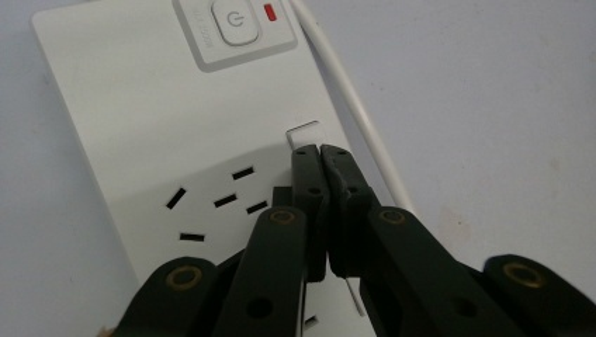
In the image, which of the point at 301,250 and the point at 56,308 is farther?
the point at 56,308

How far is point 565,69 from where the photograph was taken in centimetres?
19.4

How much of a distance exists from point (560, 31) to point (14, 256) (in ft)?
1.005

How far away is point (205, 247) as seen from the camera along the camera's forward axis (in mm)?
99

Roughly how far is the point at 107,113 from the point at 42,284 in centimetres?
6.6

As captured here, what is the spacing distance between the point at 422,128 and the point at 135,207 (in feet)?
0.435

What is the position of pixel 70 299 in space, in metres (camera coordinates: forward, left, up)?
(0.107, 0.081, -0.047)

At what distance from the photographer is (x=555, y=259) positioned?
174 millimetres

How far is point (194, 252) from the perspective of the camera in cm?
9.8

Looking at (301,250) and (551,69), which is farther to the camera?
(551,69)

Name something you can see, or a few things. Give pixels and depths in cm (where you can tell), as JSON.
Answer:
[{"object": "power strip", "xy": [139, 120], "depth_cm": 9.8}, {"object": "cable", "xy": [352, 106]}, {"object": "power button", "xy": [235, 21], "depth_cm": 10.8}]

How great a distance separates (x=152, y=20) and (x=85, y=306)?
104mm

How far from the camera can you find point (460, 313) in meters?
0.051

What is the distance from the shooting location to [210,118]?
0.341ft

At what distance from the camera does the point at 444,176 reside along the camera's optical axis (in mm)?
156

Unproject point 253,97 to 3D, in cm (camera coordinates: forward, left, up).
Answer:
(10.9, 1.6, 2.5)

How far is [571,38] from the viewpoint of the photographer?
199 millimetres

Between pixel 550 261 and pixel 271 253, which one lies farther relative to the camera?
pixel 550 261
